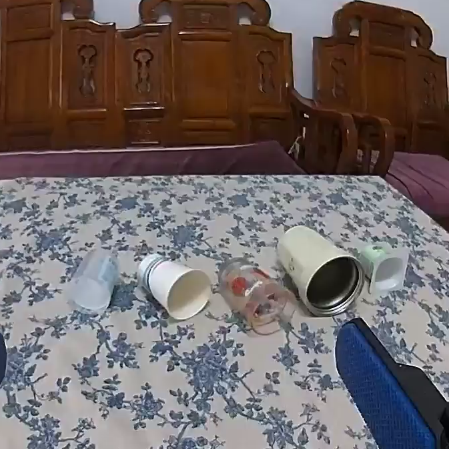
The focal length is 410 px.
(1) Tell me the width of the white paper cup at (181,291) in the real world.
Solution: 5.8 centimeters.
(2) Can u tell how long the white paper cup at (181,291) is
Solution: 10.1 centimeters.
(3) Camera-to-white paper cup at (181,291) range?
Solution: 51.0 centimeters.
